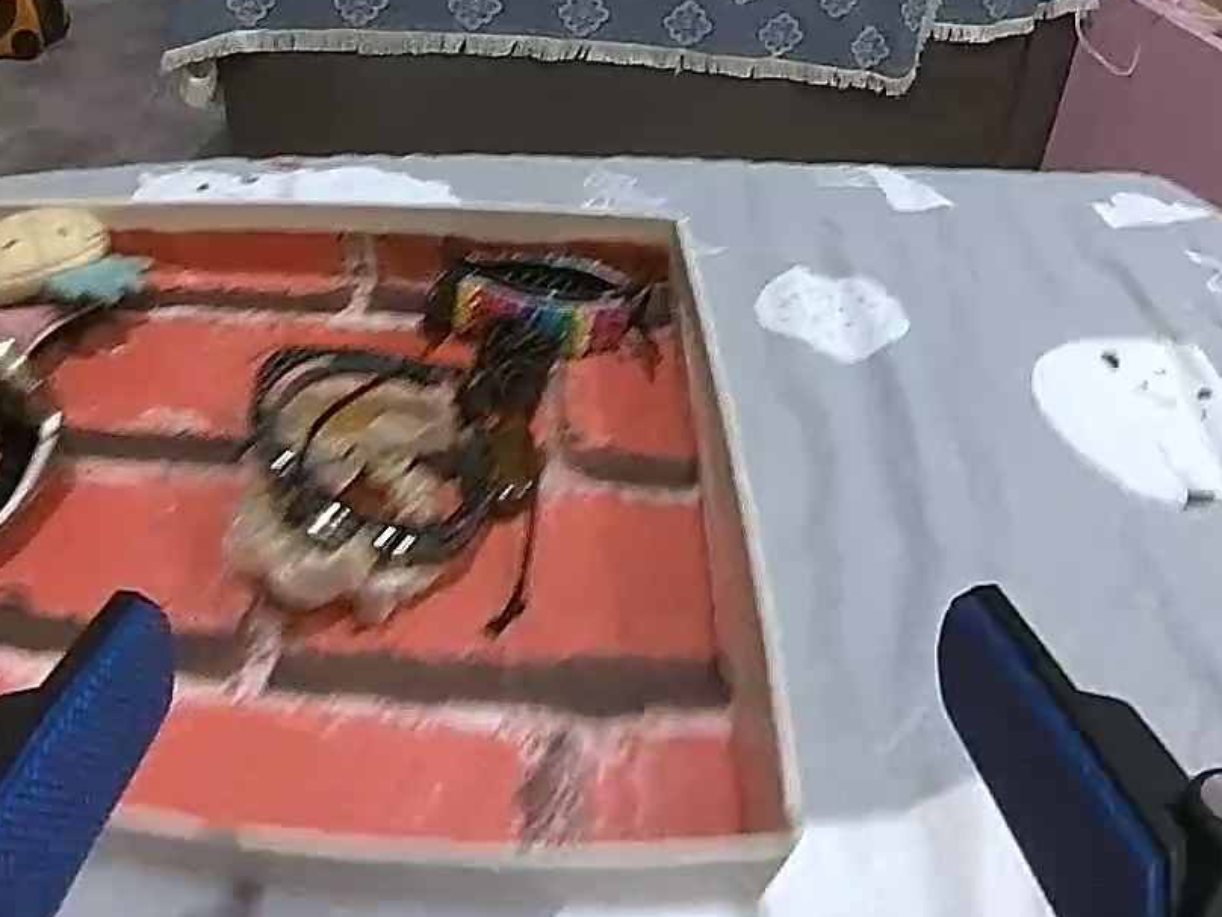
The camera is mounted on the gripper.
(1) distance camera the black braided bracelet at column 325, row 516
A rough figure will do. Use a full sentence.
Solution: From the lens, the black braided bracelet at column 325, row 516 is about 0.23 m away.
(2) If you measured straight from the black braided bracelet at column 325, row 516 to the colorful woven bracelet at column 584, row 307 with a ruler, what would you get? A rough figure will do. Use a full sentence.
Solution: Measured in 3D, the distance from the black braided bracelet at column 325, row 516 to the colorful woven bracelet at column 584, row 307 is 0.13 m.
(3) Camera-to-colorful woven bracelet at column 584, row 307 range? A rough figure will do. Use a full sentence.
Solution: The distance between the camera and the colorful woven bracelet at column 584, row 307 comes out to 0.32 m.
